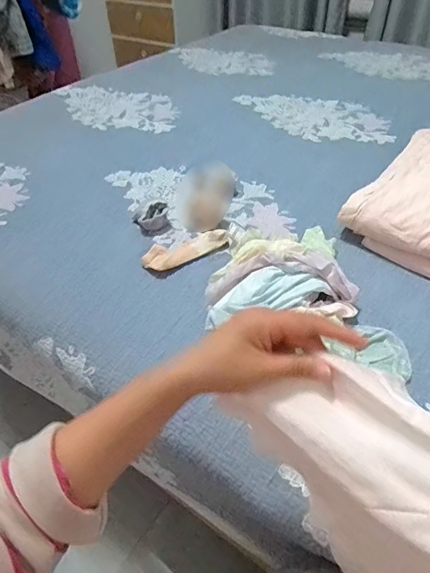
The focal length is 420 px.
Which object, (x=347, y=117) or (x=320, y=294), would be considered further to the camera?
(x=347, y=117)

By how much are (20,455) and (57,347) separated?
26.6cm

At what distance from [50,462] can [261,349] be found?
0.604ft

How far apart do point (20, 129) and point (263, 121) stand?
0.53 m

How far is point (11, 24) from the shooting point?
79.5cm

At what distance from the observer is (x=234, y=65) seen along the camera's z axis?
3.760 ft

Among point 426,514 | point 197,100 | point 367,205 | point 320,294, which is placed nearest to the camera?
point 426,514

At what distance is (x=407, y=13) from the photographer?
55.00 inches

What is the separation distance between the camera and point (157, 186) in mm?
788

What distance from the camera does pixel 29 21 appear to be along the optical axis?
85.7 centimetres

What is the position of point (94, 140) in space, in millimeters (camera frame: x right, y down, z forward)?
(-241, -292, 831)

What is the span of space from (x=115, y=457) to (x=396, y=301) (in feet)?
1.56

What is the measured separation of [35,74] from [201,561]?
1.11m

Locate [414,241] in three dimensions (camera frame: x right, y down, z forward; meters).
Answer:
(0.302, -0.068, 0.627)

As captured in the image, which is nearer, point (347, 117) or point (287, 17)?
point (347, 117)

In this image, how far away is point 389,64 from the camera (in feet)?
3.89

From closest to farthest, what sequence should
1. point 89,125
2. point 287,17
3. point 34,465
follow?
point 34,465 < point 89,125 < point 287,17

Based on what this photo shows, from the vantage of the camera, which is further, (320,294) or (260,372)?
(320,294)

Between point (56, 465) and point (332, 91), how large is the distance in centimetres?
107.1

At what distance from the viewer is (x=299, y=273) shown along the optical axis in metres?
0.57

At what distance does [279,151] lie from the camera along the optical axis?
909 mm

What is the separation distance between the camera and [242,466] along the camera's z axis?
0.48m

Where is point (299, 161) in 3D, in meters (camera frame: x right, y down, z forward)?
(0.181, -0.268, 0.891)
